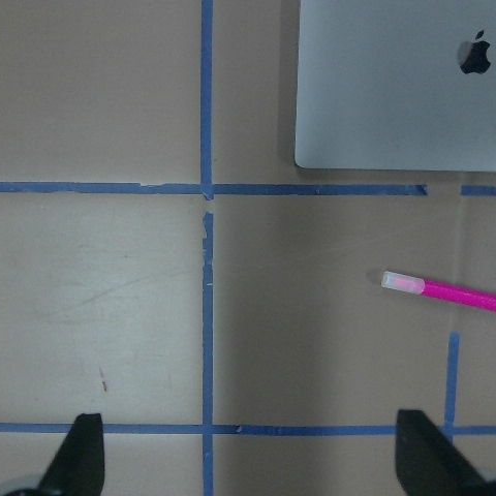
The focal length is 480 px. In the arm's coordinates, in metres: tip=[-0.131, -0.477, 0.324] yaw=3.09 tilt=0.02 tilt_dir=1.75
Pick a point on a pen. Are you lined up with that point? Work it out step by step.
Pen: pixel (490, 302)
Spot straight below the gripper: (220, 264)
Offset right in the image ~ 0.271 m
Offset up in the image ~ -0.038 m
Image right, in the arm's axes = (cos(yaw), sin(yaw)) = (cos(3.09), sin(3.09)) = (-0.999, 0.052)
Image up, in the arm's axes = (-sin(yaw), cos(yaw)) = (-0.052, -0.999)
Move = offset right * image right + offset up * image up = 0.271 * (-0.999, 0.052) + (-0.038) * (-0.052, -0.999) = (-0.269, 0.052) m
Target = tip + move = (-0.131, -0.477) + (-0.269, 0.052) = (-0.400, -0.425) m
Distance to move = sqrt((-0.269)**2 + 0.052**2) = 0.274 m
Lined up (within 0.02 m)? 0.274 >= 0.02, so no
